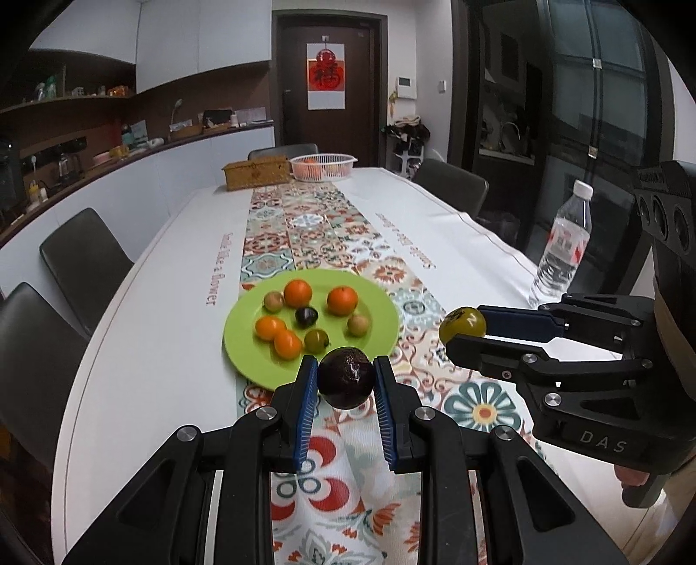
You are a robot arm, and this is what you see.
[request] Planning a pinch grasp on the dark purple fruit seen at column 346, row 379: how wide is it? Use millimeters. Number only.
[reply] 26
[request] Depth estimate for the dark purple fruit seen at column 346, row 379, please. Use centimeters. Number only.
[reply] 10.8
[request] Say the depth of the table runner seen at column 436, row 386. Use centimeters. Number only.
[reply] 27.0
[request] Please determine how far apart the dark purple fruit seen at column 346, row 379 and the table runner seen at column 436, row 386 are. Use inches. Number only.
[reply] 7.9
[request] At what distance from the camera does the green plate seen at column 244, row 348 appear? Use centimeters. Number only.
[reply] 29.5
